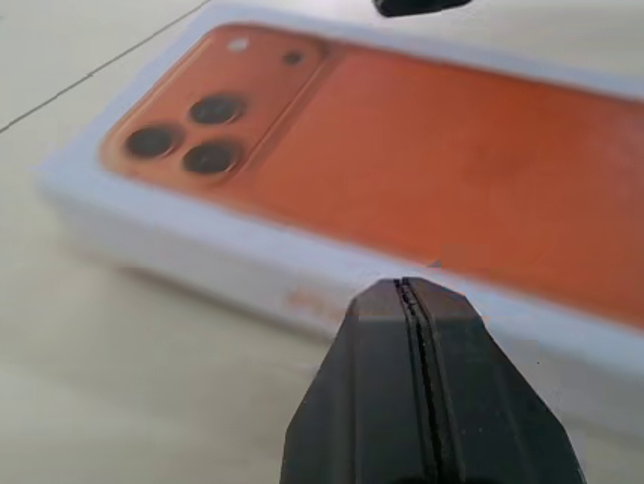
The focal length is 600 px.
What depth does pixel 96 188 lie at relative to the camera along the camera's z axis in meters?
0.167

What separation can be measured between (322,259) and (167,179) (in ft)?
0.185

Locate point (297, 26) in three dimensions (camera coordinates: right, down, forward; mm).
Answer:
(-8, -77, 211)

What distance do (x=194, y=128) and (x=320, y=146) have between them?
4.1cm

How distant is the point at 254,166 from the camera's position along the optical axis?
0.166 meters

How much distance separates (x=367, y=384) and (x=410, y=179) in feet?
0.306

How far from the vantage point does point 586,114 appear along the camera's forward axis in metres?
0.166

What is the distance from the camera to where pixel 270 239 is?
146mm

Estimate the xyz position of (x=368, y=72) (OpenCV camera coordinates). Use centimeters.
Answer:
(1.5, -5.4, 18.8)

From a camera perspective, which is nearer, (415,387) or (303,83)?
(415,387)

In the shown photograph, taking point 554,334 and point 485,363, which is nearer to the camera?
point 485,363

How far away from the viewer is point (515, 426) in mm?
62

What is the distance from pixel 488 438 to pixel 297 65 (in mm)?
159

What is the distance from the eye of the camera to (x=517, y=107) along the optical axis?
17.0 cm

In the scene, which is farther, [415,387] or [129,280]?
[129,280]

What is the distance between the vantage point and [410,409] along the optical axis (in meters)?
0.063

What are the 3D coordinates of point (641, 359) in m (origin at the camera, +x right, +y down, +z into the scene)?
(0.063, 0.023, 0.113)

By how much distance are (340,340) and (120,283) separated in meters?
0.131

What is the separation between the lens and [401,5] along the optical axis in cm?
20.0

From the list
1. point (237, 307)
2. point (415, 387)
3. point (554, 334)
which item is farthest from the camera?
point (237, 307)

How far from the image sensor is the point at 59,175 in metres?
0.172

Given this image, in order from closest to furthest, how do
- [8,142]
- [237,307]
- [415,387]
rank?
1. [415,387]
2. [237,307]
3. [8,142]

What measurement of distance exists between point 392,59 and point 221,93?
5.6 centimetres
